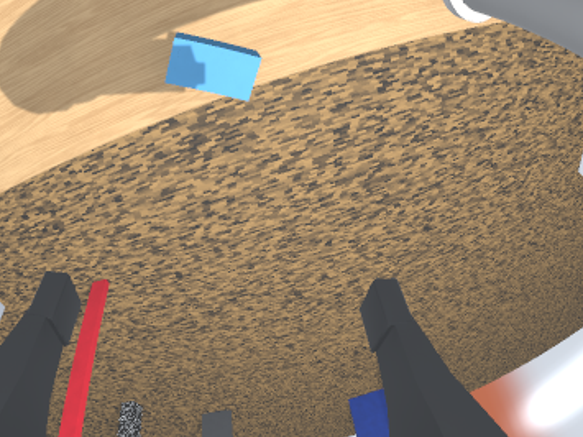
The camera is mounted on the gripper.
(1) Estimate how far from the lens the block @ (x=212, y=66) is. A rough figure will do. Reply in plain English.
Solution: I'd say 0.3 m.
(2) Estimate how far from the lens the spot at (x=217, y=421) is. A rough figure will do. Reply in plain English.
Solution: I'd say 2.4 m.
(3) Estimate how far from the lens the spot at (x=27, y=303) is. A rough figure will do. Reply in plain English.
Solution: I'd say 1.3 m.
(4) Estimate how far from the lens the spot at (x=160, y=309) is. A rough figure will do. Reply in plain English.
Solution: I'd say 1.5 m.
(5) Estimate how far from the lens the spot at (x=229, y=63) is. A rough figure will do. Reply in plain English.
Solution: I'd say 0.3 m.
(6) Estimate how far from the lens the spot at (x=257, y=354) is. A rough figure will do. Reply in plain English.
Solution: I'd say 1.9 m.
